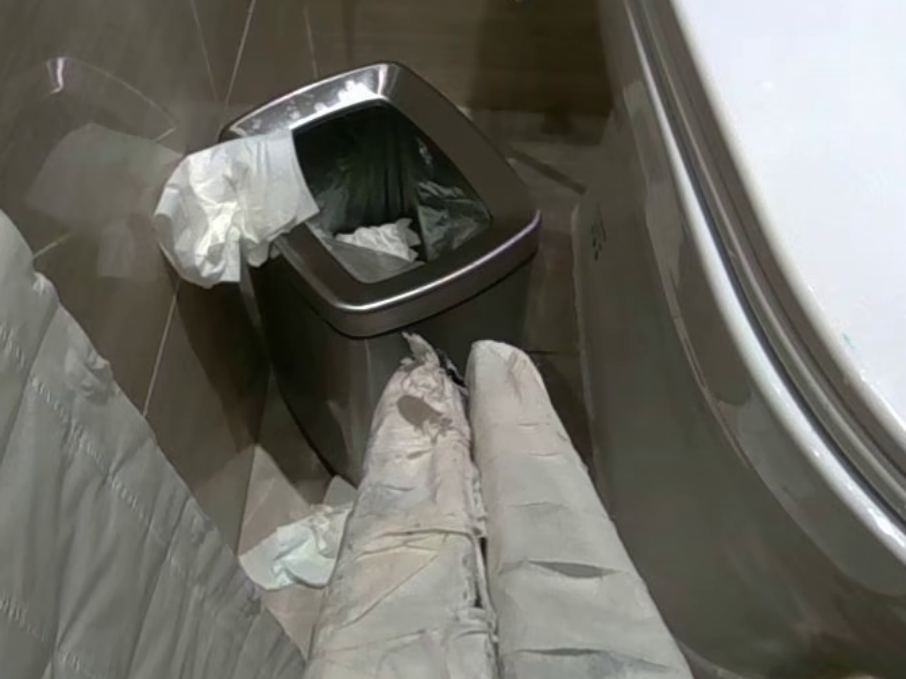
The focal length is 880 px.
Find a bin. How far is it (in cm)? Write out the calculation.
Pixel: (396, 155)
Edge pixels: (256, 322), (517, 177)
Span in pixels = sqrt((517 - 256)**2 + (322 - 177)**2) = 299 px
Actual span ~ 22.1 cm
Depth = focal length * actual span / span in pixels = 880 * 22.1 / 299 = 65.0 cm
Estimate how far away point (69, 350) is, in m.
0.232
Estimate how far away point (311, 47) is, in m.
1.032
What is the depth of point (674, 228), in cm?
44.7
